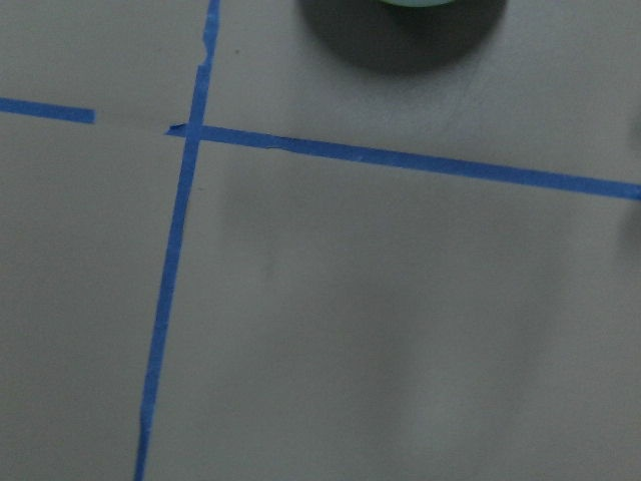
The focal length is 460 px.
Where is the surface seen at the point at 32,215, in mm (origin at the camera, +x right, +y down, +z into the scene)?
(-201, -16, 321)

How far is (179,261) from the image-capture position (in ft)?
1.01

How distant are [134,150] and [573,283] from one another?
295 mm

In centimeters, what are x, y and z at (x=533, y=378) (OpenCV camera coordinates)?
(12.9, 8.5, 28.3)

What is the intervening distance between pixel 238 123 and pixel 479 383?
0.23 meters

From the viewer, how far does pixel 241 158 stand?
1.003ft

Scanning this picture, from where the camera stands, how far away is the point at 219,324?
12.01 inches

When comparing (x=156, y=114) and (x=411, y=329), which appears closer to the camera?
(x=411, y=329)

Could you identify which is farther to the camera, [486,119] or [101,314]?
[101,314]

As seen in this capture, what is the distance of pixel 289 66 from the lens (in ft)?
1.00

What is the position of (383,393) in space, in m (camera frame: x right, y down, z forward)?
(0.039, 0.097, 0.292)

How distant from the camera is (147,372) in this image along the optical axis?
1.015 ft

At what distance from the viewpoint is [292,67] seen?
0.995 ft

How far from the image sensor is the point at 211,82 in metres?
0.31

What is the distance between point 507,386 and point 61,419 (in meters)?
0.29

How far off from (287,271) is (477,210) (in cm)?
12.5

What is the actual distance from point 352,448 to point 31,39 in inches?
13.95

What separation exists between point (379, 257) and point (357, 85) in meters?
0.11

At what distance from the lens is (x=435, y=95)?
0.29 meters

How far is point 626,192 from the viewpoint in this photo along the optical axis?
27.9 cm
